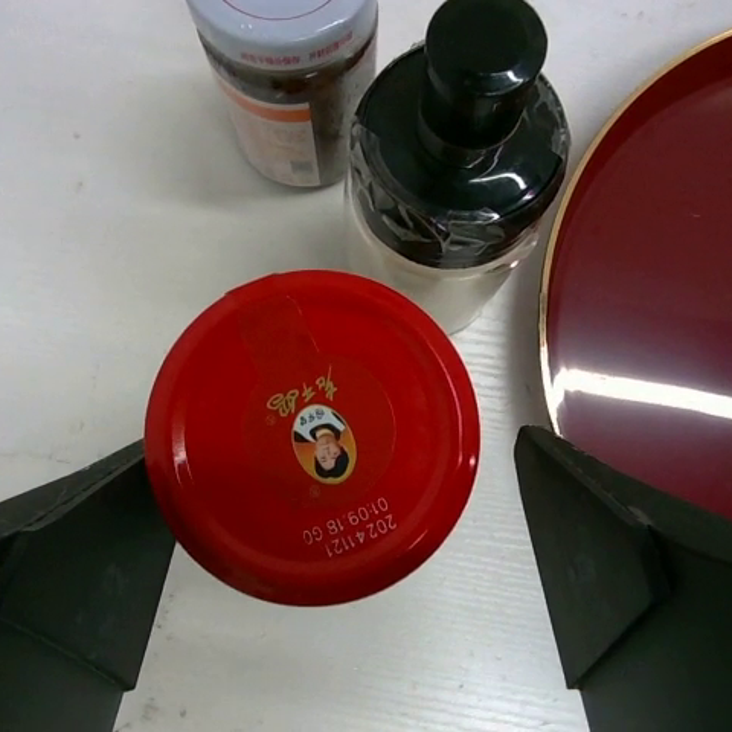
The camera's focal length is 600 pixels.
Question: Want to know: the black-capped jar at (459, 145) or the white-lidded jar at (284, 69), nearer the gripper tips? Return JSON.
Answer: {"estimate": "black-capped jar"}

Question: Want to know: the red-lidded jar at (310, 435) or the red tray at (688, 229), nearer the gripper tips? Return JSON.
Answer: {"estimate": "red-lidded jar"}

